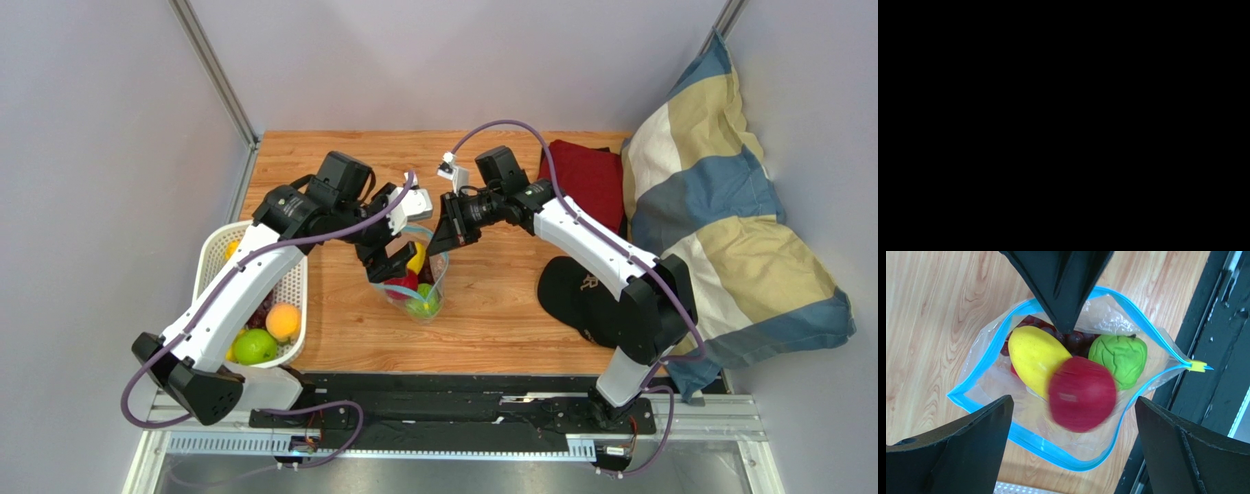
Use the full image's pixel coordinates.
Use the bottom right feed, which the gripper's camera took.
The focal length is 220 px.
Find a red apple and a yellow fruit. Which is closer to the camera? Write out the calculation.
Red apple: pixel (1081, 394), depth ≈ 18.5 cm
Yellow fruit: pixel (1033, 354), depth ≈ 21.6 cm
Compare the depths: 18.5 < 21.6
Closer to the camera: red apple
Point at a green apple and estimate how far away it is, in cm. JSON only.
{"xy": [1121, 355], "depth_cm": 22.8}
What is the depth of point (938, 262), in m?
0.377
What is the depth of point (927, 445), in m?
0.068
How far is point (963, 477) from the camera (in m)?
0.084
